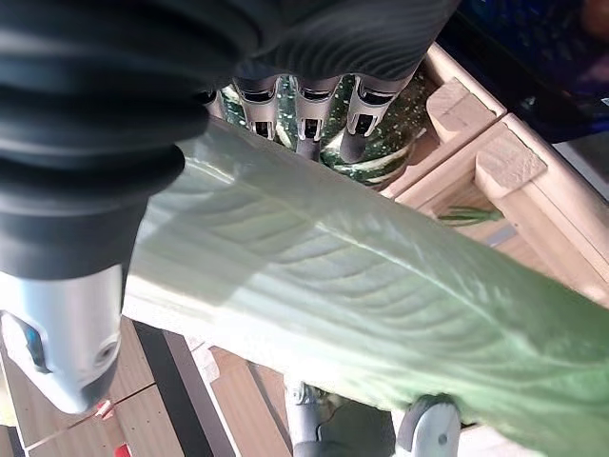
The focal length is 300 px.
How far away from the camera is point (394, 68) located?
9.3cm

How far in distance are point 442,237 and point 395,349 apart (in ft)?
0.16

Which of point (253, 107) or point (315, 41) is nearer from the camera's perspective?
point (315, 41)

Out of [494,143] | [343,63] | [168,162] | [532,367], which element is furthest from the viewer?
[494,143]

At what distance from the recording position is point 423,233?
122mm

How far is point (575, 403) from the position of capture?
12.0cm

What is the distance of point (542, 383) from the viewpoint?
0.12 meters

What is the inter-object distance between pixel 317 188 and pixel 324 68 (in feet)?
0.12

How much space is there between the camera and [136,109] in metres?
0.05

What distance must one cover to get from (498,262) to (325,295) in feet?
0.24

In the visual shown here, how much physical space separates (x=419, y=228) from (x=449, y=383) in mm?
64

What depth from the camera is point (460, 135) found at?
0.842 feet

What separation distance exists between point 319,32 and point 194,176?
5.1 cm

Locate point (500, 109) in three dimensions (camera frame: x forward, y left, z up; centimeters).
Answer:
(25.1, -17.5, 11.0)

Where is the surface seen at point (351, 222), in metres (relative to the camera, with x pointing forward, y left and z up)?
(0.115, -0.024, 0.008)

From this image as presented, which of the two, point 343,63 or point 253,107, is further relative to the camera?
point 253,107

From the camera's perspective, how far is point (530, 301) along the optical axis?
0.12 metres

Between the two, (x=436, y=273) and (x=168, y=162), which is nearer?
(x=168, y=162)

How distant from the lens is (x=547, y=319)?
11.6cm

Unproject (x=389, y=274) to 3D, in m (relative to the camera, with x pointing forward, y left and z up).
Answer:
(0.117, -0.039, -0.012)

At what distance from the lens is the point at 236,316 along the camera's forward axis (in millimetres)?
116

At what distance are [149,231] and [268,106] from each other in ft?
0.24

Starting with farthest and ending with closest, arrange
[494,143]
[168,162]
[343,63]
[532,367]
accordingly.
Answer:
[494,143] → [532,367] → [343,63] → [168,162]
